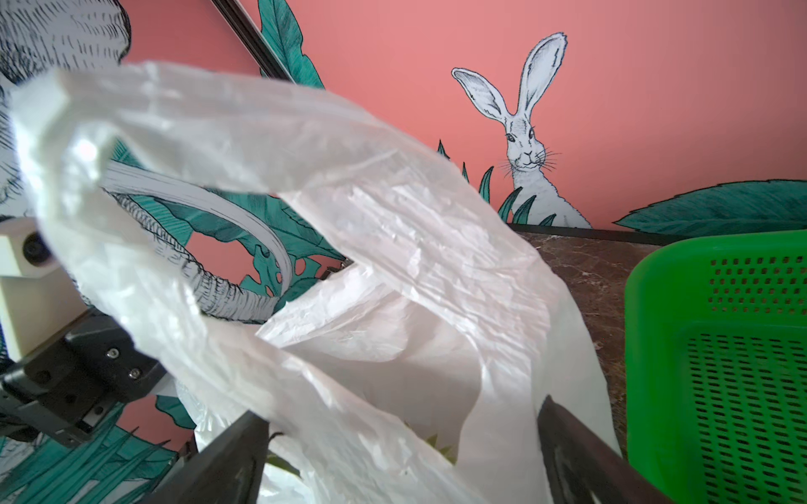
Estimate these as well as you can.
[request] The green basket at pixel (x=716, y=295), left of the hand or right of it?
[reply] right
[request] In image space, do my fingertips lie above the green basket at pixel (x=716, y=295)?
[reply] no
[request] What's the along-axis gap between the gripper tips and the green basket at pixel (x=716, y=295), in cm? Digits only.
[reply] 19.2
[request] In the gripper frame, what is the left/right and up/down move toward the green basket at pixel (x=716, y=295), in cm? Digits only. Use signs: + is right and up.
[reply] 33.3, -7.7
